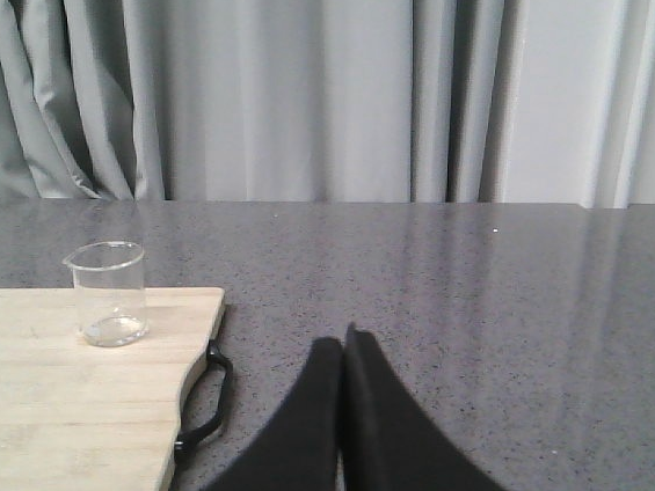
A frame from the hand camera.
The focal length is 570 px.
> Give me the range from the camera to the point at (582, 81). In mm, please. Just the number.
739
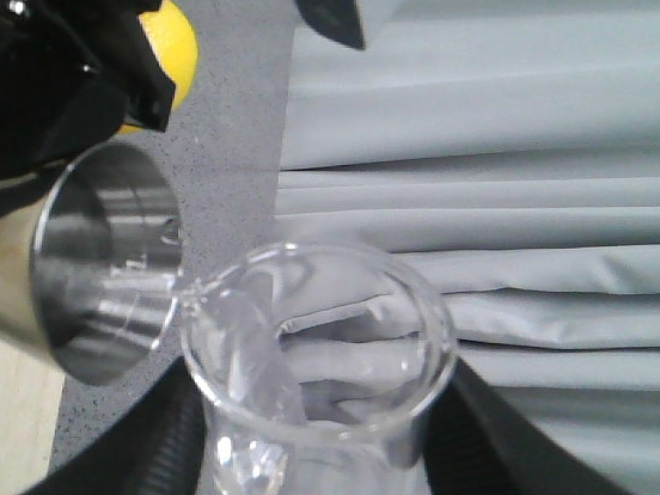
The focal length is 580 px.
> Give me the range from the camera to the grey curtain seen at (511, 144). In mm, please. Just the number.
631
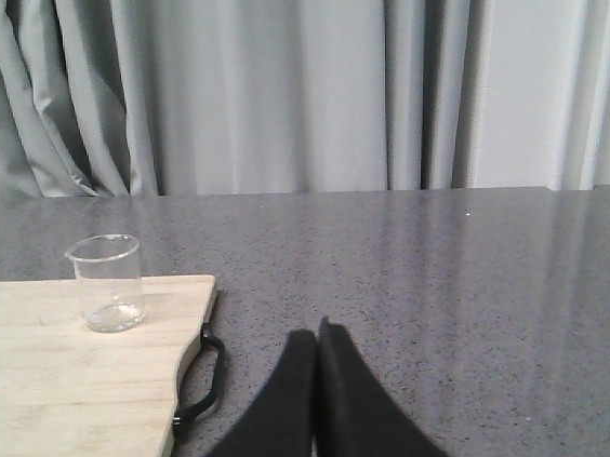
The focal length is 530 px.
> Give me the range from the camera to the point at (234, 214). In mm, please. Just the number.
710
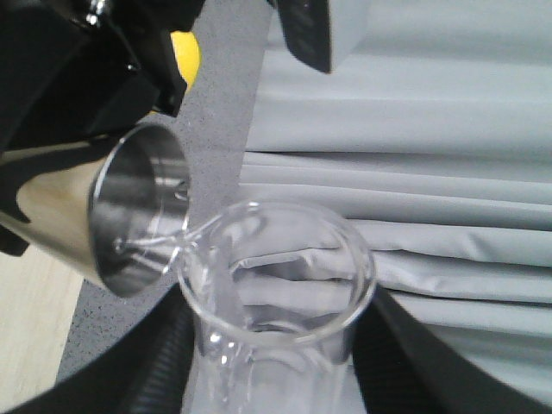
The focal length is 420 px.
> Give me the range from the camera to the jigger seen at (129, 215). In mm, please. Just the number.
112
